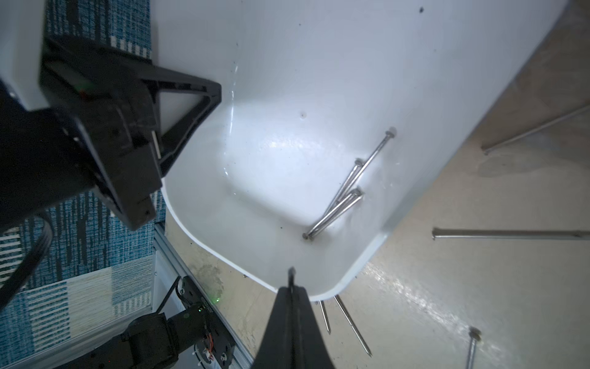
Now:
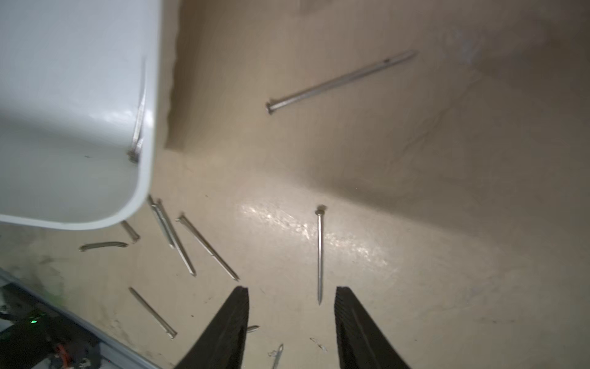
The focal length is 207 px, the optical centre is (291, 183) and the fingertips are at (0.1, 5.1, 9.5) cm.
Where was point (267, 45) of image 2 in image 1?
[440, 189]
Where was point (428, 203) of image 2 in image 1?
out of view
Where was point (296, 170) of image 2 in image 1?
[450, 289]
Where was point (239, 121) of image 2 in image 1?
[401, 235]
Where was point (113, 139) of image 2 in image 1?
[301, 220]
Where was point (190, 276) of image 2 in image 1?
[325, 332]
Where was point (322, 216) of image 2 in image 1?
[477, 340]
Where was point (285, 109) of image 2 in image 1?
[449, 240]
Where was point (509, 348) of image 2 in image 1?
out of view
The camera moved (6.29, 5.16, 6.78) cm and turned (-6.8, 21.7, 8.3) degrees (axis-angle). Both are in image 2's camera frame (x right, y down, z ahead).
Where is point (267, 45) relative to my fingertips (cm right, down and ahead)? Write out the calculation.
Match in image 1: (440, 189)
Lens distortion: small, but non-square pixels can throw off triangulation
Depth by eye ≈ 13.1 cm
Right of the camera ≈ -1.5 cm
Down from the camera ≈ -8.1 cm
Offset = (right, down, depth) − fingertips = (-1.5, -8.1, 13.1) − (0.1, 5.1, 9.5) = (-1.6, -13.2, 3.6) cm
Between the fingers? no
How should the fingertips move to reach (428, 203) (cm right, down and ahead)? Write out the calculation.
Match in image 1: out of view, so can't triangulate
Depth by eye ≈ 12.5 cm
Right of the camera = (x − centre x) × depth / focal length = (428 − 291) × 12.5 / 207 = 8.3 cm
Down from the camera = (y − centre y) × depth / focal length = (203 − 183) × 12.5 / 207 = 1.2 cm
Offset = (right, down, depth) − fingertips = (8.3, 1.2, 12.5) − (0.1, 5.1, 9.5) = (8.2, -3.9, 3.0) cm
Between the fingers? no
